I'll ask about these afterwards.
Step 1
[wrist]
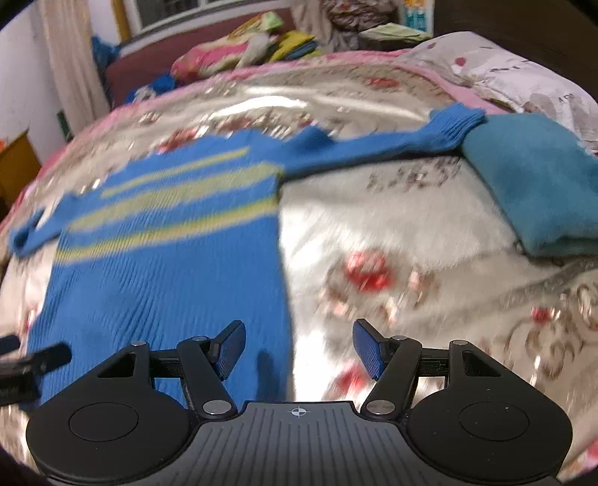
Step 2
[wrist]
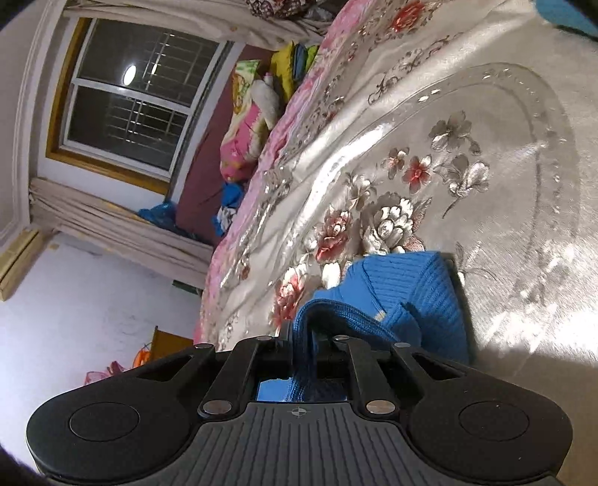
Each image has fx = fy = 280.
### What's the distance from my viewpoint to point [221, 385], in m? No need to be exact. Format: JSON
{"answer_m": 0.07}

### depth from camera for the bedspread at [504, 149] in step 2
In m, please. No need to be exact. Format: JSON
{"answer_m": 0.15}

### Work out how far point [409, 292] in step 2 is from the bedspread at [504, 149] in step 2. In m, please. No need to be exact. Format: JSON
{"answer_m": 0.13}

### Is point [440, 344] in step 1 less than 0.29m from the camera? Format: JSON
{"answer": true}

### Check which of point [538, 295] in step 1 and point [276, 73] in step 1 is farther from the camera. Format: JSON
{"answer": "point [276, 73] in step 1"}

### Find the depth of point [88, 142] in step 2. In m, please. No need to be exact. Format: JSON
{"answer_m": 1.88}

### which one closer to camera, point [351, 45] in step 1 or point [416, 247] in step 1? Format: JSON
{"answer": "point [416, 247] in step 1"}

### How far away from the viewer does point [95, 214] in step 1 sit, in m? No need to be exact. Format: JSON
{"answer_m": 0.34}

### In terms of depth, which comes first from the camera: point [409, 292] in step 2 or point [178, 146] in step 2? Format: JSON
{"answer": "point [409, 292] in step 2"}

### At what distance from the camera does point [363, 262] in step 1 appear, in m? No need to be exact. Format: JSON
{"answer_m": 0.24}

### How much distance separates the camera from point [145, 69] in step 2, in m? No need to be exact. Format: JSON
{"answer_m": 1.69}

